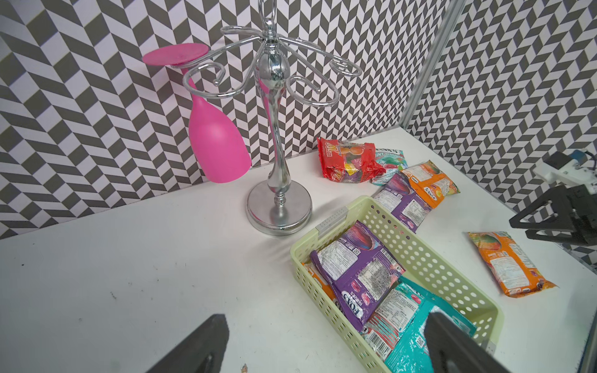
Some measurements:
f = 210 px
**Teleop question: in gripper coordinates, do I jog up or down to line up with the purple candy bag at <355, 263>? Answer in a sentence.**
In the gripper frame, pointing straight at the purple candy bag at <355, 263> requires the gripper to move down.

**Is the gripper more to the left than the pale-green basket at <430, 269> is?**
Yes.

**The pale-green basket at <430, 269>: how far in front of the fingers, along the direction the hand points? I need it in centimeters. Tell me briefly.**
22.7 centimetres from the fingertips.

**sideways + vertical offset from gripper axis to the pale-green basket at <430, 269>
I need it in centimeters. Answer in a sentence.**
The in-plane displacement from the gripper axis to the pale-green basket at <430, 269> amounts to 20.7 centimetres to the right and 19.2 centimetres down.

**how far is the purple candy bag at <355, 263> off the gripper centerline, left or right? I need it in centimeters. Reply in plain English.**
7.0 centimetres to the right to line up with the purple candy bag at <355, 263>.

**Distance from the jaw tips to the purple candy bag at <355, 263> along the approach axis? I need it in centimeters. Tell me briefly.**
Around 22.6 centimetres to go.

